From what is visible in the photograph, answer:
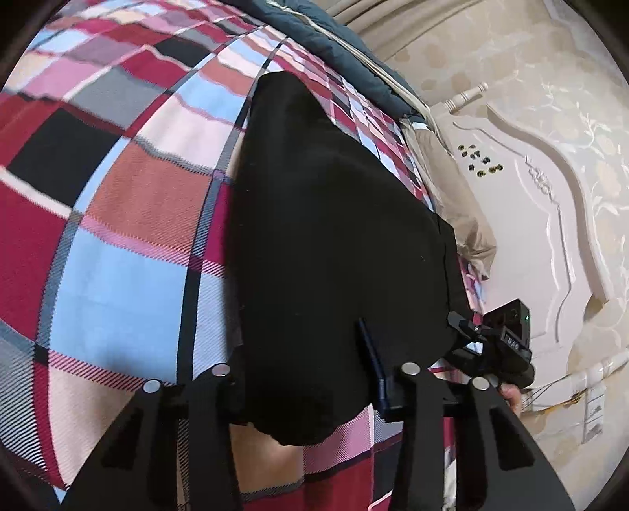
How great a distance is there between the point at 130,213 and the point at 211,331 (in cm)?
6.9

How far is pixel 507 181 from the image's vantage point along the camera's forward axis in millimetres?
714

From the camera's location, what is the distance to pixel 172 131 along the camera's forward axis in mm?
119

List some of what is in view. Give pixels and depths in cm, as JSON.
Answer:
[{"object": "plaid bedspread", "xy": [118, 220], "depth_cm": 8.2}]

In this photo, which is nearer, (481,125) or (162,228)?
(162,228)

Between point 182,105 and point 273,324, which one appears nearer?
point 273,324

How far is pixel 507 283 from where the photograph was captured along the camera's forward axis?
2.094ft

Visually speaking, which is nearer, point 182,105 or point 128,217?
point 128,217

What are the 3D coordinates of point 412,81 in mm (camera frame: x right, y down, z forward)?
(603, -1123, 1099)

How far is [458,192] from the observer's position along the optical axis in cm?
55.0

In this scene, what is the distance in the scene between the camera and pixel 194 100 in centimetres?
14.3

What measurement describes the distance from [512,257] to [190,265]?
0.93 m

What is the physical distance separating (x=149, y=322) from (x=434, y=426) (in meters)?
0.11

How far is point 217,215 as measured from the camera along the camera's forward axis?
12.4 centimetres

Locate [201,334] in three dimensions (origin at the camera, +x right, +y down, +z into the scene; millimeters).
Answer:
(-51, 32, 95)

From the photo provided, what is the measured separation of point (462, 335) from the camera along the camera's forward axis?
0.23 m

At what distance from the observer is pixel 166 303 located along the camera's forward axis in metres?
0.09
